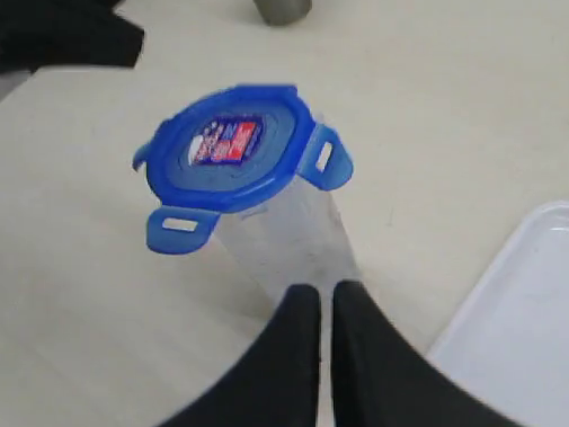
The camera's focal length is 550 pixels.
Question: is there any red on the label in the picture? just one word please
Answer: yes

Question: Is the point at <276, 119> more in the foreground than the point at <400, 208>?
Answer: Yes.

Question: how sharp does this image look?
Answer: a bit soft and blurry

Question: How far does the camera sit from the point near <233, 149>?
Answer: 27.1 cm.

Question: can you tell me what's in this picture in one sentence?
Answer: a clear container with a blue lid sits on a pale surface, with dark gripper parts in front and a whitish tray-like object off to the right.

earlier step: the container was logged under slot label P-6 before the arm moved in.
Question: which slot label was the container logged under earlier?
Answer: slot P-6

